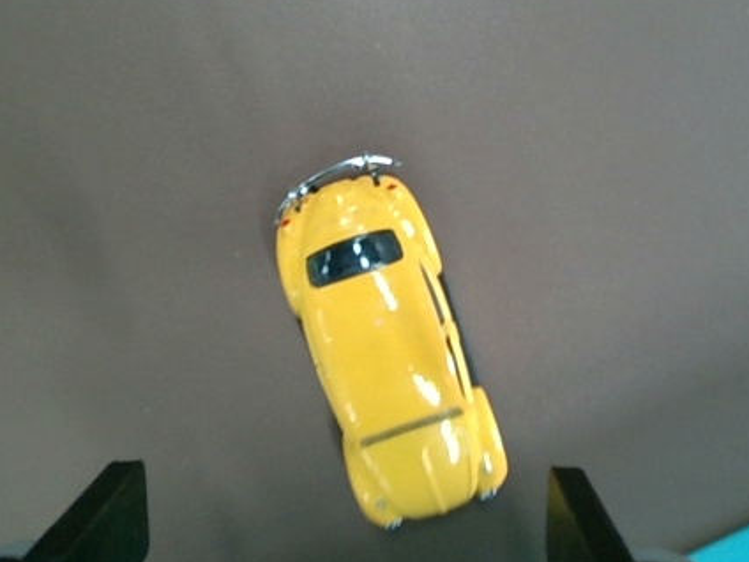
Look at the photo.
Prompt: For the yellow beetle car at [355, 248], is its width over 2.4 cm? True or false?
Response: true

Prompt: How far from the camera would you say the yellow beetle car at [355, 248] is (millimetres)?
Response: ~187 mm

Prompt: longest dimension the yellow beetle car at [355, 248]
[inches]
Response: ~4.2 in

